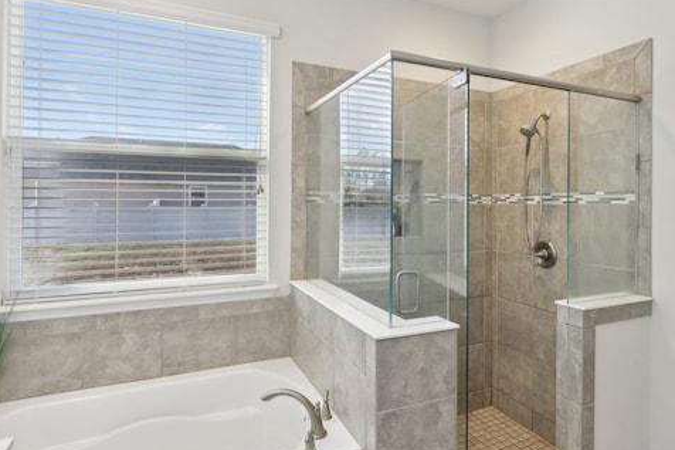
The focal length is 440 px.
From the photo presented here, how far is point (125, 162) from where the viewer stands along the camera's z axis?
2.38m

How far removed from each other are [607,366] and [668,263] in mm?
582

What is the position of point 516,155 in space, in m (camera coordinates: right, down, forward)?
(1.19, -0.46, 2.81)

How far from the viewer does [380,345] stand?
1.68 meters

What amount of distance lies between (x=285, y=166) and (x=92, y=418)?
1.55 metres

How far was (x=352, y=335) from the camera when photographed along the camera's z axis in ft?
6.19

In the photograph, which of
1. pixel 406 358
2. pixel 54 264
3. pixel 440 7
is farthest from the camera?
pixel 440 7

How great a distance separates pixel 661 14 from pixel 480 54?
4.28ft

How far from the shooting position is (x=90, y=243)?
92.5 inches

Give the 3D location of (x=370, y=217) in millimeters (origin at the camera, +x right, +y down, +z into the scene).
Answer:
(153, -33, 1961)

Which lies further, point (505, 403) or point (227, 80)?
point (505, 403)

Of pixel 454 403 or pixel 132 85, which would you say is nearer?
pixel 454 403

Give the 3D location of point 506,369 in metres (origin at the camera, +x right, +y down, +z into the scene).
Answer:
(1.16, 0.98, 2.98)

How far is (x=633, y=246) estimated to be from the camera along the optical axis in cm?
216

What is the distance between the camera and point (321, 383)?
2.25 meters

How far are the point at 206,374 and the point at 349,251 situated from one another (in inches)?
41.3

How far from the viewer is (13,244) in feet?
7.34

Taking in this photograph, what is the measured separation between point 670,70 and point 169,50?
2.53m

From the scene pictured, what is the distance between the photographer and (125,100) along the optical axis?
2352 mm

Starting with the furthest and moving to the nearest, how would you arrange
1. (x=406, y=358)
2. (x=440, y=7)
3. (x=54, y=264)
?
(x=440, y=7) → (x=54, y=264) → (x=406, y=358)

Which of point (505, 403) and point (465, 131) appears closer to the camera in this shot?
point (465, 131)

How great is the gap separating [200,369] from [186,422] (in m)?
0.30

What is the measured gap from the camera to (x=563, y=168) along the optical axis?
237 cm
